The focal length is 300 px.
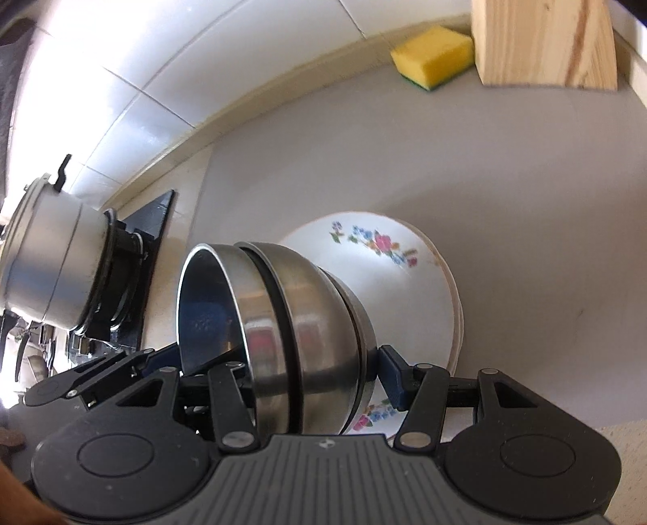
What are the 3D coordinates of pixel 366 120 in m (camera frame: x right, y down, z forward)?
(0.040, -0.170, 0.284)

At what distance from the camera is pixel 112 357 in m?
0.16

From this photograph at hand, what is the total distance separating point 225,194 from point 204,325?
0.870 feet

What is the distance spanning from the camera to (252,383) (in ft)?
0.28

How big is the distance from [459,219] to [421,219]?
0.03 m

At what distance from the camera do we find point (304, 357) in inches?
3.67

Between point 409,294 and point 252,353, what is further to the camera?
point 409,294

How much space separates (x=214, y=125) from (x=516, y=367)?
504mm

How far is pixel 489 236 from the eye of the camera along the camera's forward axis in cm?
19.2

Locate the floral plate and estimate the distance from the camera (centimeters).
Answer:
[404,283], 18.7 centimeters

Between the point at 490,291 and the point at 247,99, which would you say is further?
the point at 247,99

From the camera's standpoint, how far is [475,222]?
0.20 metres

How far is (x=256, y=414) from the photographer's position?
0.09 meters

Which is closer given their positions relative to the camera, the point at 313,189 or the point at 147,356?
the point at 147,356

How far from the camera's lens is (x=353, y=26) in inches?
10.08

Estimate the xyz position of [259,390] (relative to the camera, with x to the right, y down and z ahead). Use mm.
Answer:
(-21, 33, 86)

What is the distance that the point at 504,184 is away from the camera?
0.19 meters

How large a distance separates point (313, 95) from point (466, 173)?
245 millimetres
